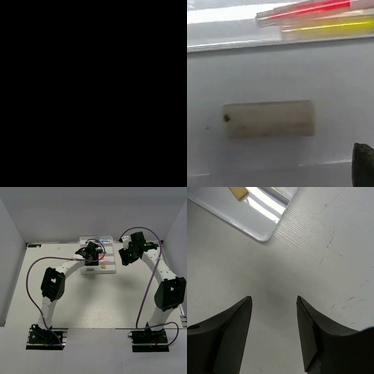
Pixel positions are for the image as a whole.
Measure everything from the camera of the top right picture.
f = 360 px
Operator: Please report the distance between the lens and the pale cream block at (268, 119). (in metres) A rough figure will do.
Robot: ~0.22 metres
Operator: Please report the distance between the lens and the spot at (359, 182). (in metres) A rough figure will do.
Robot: ~0.13 metres
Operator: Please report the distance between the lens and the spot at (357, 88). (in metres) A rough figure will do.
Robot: ~0.22 metres
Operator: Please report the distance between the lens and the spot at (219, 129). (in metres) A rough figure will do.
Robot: ~0.22 metres
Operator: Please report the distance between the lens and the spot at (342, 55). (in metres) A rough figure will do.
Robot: ~0.22 metres
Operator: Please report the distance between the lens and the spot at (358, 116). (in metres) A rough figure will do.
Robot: ~0.22 metres
